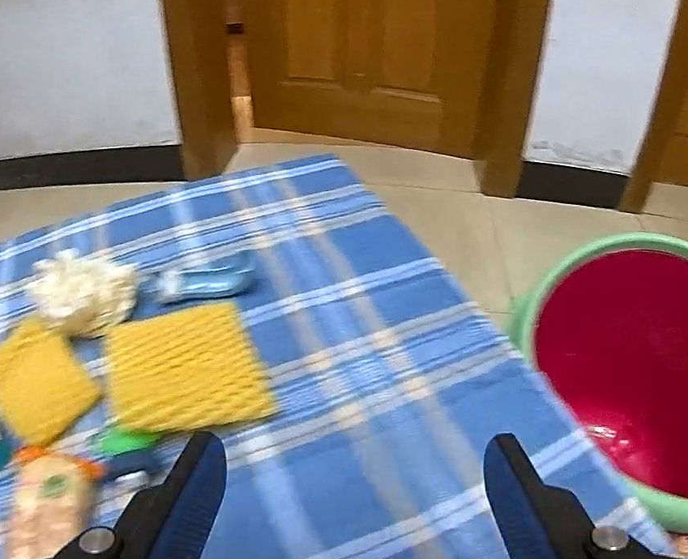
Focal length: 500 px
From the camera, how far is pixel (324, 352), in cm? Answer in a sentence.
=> The distance between the lens and pixel (324, 352) is 27.2 cm.
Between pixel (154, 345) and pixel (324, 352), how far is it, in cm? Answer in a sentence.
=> The straight-line distance between pixel (324, 352) and pixel (154, 345) is 9.3 cm.
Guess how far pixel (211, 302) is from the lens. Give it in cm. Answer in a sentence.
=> Along the camera's viewing axis, pixel (211, 302) is 30.2 cm out.
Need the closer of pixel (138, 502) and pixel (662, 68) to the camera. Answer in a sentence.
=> Looking at pixel (138, 502) and pixel (662, 68), the camera sits closer to pixel (138, 502).
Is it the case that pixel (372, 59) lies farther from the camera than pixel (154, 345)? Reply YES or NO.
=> YES
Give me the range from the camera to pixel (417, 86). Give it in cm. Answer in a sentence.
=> In this image, the depth of pixel (417, 86) is roughly 148.0 cm.
